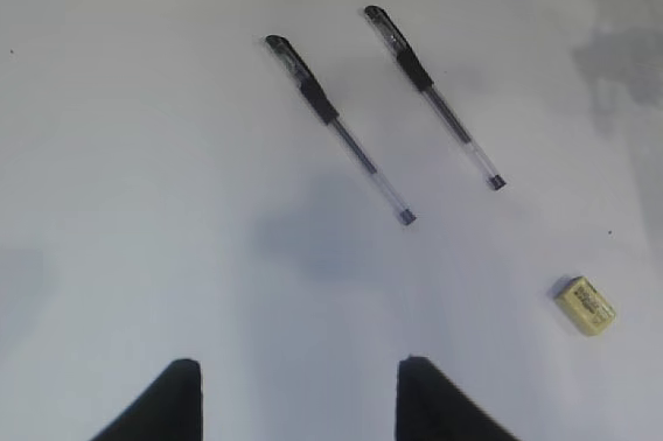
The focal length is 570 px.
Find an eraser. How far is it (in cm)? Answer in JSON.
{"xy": [587, 306], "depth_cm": 36.6}
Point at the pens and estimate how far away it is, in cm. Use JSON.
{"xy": [342, 127], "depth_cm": 37.1}
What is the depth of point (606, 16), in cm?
43.2
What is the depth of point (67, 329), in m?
0.317
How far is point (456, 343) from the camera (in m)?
0.356
